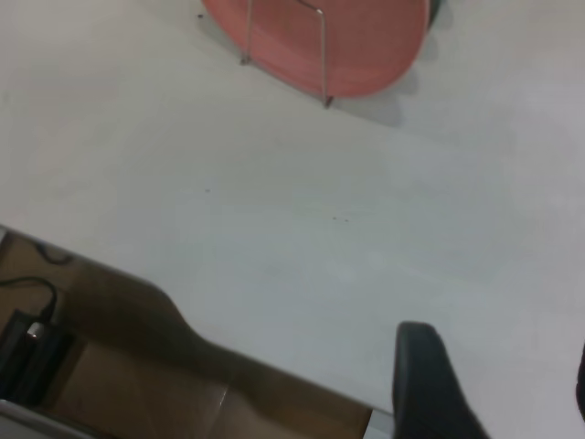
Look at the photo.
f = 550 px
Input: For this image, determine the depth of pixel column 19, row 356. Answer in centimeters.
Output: 113.9
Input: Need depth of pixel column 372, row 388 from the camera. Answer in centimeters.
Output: 39.7
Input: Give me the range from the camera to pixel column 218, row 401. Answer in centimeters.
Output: 118.1
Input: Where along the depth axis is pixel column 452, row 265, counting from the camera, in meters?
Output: 0.430
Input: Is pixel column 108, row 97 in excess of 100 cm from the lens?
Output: No.
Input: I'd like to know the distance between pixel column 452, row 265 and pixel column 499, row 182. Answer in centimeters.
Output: 8.4
